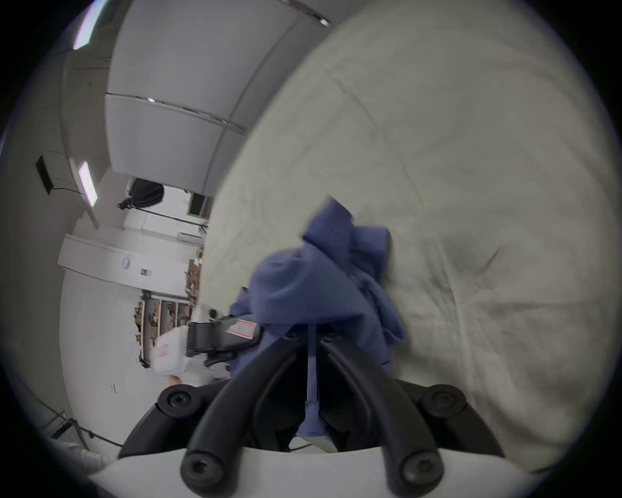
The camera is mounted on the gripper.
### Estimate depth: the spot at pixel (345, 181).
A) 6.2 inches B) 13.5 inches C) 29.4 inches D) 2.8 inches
A

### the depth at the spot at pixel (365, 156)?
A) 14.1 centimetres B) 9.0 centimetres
A

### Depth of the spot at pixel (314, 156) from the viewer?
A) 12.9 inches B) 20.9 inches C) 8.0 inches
C

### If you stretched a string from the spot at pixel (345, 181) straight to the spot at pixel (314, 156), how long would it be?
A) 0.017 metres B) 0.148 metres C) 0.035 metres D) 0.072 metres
D

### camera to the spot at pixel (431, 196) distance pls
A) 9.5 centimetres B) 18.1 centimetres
A

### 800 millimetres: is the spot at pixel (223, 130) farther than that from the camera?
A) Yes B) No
A

